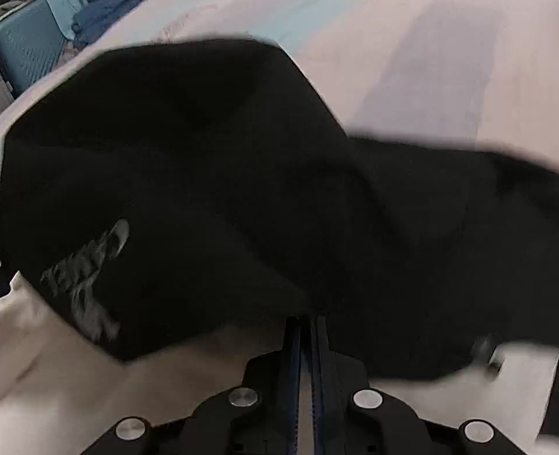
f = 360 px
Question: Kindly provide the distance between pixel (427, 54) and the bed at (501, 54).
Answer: 11 cm

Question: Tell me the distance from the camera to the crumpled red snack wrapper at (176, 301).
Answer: I can't see the crumpled red snack wrapper here.

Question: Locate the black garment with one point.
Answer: (443, 234)

